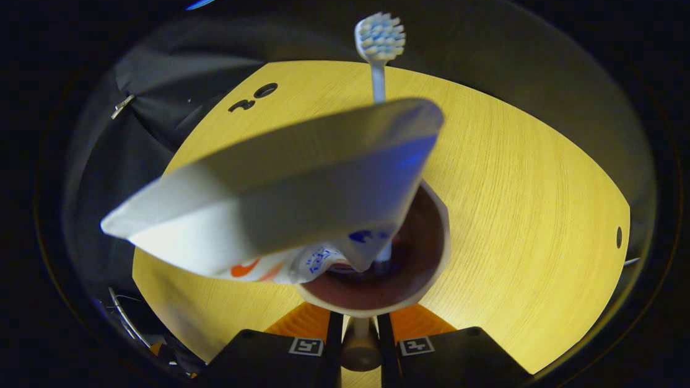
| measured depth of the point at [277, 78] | 0.345 m |
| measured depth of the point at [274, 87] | 0.332 m |
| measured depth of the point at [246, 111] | 0.318 m |
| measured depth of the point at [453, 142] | 0.219 m |
